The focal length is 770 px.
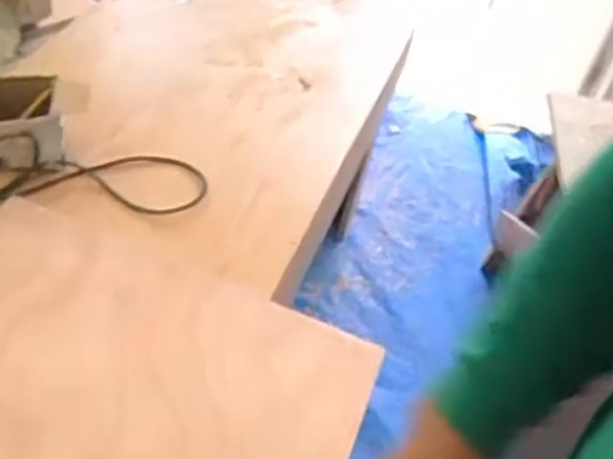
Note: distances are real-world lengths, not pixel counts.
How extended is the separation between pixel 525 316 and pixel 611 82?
6.818 ft

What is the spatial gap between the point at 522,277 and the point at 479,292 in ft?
4.99

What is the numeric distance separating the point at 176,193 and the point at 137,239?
119mm

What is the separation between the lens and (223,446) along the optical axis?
0.89 m

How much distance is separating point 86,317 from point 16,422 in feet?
0.49

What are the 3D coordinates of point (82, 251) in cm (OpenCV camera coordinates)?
(-29.3, 2.9, 98.7)

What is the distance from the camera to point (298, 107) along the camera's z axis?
140.3 centimetres

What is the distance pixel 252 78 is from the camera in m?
1.39

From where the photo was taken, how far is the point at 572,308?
49.2 centimetres

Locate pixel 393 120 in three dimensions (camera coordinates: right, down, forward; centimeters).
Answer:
(26.6, -34.9, 250.0)

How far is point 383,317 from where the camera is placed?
1.88 m

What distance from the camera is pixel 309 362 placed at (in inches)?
38.46

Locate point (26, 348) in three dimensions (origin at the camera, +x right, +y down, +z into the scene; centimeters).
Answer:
(-32.4, 13.8, 86.8)

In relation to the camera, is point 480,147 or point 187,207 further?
point 480,147

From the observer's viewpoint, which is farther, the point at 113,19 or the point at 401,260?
the point at 401,260

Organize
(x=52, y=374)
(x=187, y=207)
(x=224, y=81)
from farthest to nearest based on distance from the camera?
1. (x=224, y=81)
2. (x=187, y=207)
3. (x=52, y=374)

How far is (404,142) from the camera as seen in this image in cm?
243.9

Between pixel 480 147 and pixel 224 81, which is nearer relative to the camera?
pixel 224 81

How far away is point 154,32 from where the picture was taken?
1.48 m

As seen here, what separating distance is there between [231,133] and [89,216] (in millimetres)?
344

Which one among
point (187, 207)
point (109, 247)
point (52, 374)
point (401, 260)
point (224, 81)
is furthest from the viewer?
point (401, 260)

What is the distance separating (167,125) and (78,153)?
0.17 metres

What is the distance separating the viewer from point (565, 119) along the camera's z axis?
1772 mm
